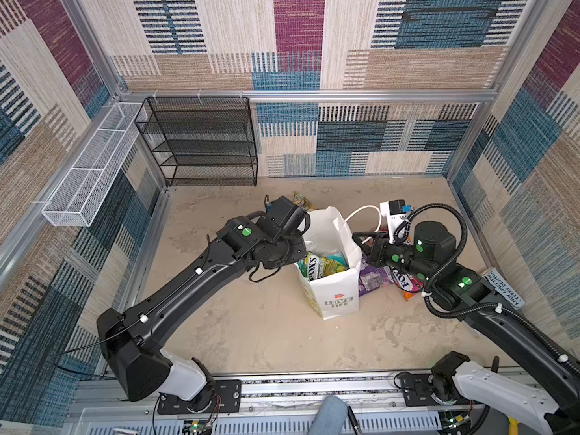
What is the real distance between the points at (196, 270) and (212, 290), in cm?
4.6
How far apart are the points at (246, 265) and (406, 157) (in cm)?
95.2
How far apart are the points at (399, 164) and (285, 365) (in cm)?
89.0
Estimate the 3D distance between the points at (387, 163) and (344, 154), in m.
0.194
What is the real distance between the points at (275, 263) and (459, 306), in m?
0.361
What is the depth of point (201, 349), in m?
0.820
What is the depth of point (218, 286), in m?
0.475
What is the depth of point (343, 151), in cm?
119.6
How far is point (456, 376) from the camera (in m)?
0.632
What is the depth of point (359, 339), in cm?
83.6
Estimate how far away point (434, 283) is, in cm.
55.2
